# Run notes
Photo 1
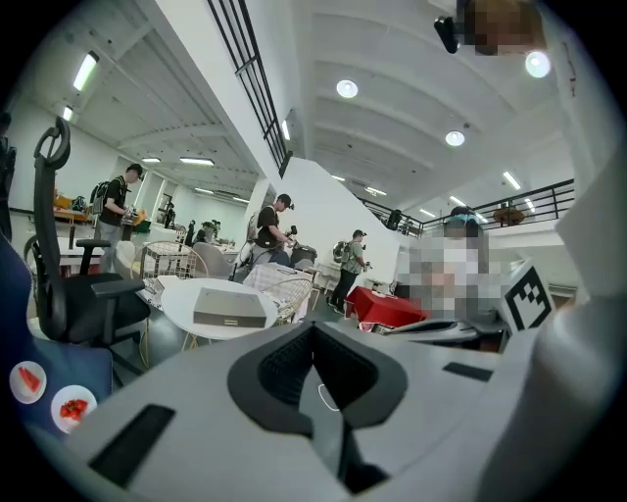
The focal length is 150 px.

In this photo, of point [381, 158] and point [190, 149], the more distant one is point [381, 158].
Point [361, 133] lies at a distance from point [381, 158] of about 1.4 meters.
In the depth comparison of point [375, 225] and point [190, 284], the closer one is point [190, 284].
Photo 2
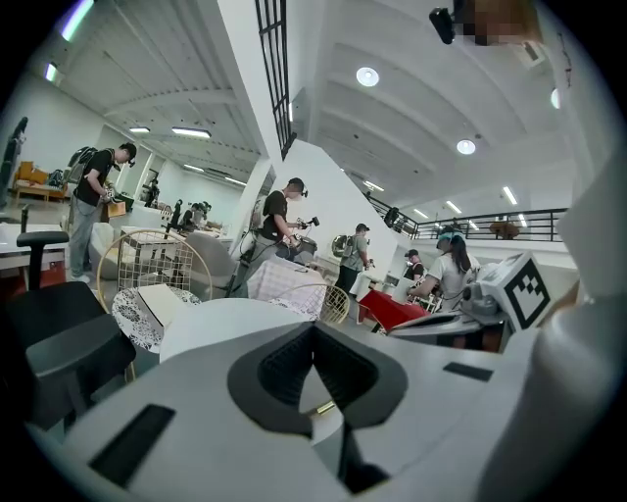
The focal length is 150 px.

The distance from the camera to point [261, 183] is 2.9 meters.
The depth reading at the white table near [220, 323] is 0.4 meters.
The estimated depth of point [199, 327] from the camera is 0.3 meters.
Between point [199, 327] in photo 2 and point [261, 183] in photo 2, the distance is 3.2 meters.
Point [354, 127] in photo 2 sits 4.8 meters from the camera.
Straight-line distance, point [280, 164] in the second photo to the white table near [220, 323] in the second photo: 4.1 meters.
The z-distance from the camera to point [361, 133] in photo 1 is 4.8 meters.
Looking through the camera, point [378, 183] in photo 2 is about 7.2 meters away.
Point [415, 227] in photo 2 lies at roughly 5.8 meters from the camera.
